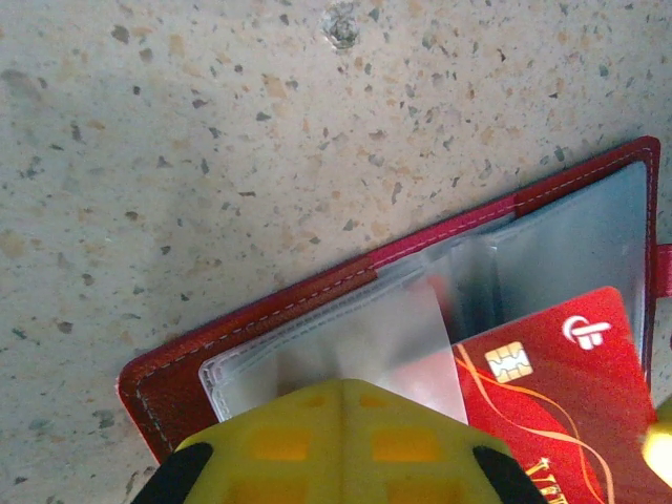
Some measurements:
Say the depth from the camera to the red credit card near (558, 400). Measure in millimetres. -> 96 mm.
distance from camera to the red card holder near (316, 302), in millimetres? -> The red card holder near (316, 302) sits about 90 mm away.
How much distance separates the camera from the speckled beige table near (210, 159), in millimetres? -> Maybe 77 mm.
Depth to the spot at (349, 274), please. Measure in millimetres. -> It's roughly 93 mm from the lens.
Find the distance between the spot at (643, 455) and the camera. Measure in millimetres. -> It's roughly 104 mm from the lens.
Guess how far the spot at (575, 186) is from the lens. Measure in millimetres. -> About 113 mm.
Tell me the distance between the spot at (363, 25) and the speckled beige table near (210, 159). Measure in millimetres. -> Close to 41 mm.
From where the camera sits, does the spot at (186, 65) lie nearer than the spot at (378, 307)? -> yes
